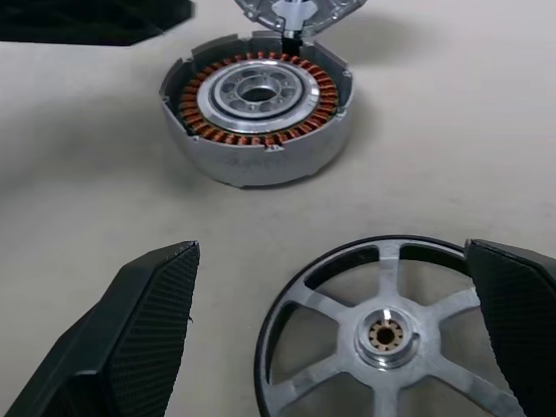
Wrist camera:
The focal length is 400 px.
motor housing (x, y): (258, 105)
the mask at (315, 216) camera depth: Not in frame.
the spot at pixel (429, 403) z distance from camera: 13 centimeters.
the spoked rotor at (392, 345) camera range: 11 centimeters.
further back: the spot at pixel (88, 319) or the spot at pixel (484, 404): The spot at pixel (484, 404).
